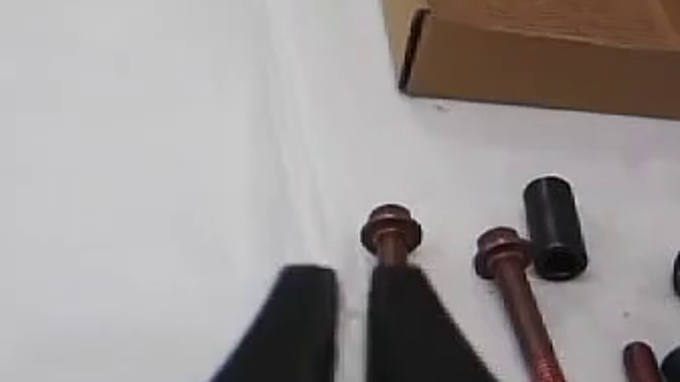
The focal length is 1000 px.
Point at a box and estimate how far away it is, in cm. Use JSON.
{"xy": [581, 63], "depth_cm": 39.3}
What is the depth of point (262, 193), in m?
0.342
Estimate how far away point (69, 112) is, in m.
0.359
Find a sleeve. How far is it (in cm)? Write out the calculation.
Position in the image: (551, 227)
Opposite edges: (543, 176), (565, 279)
Size in pixels = sqrt((565 - 543)^2 + (279 - 176)^2) = 105 px
True size ≈ 3.6 cm
Depth = focal length * true size / size in pixels = 1000 * 3.6 / 105 = 34.3 cm
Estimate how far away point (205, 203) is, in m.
0.333
